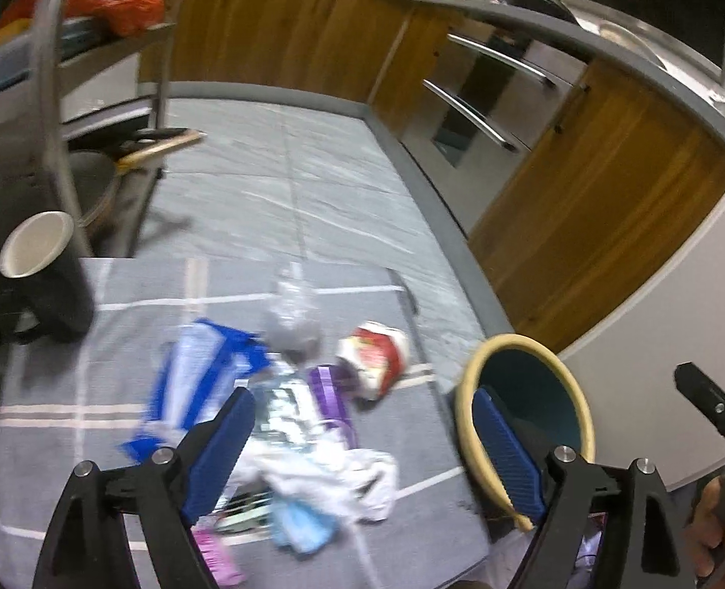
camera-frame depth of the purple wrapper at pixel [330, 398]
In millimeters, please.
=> ~270 mm
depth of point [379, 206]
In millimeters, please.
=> ~979 mm
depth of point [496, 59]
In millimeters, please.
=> ~650 mm
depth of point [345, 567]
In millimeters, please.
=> ~190 mm
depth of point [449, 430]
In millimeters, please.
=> ~312 mm
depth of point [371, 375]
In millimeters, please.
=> ~289 mm
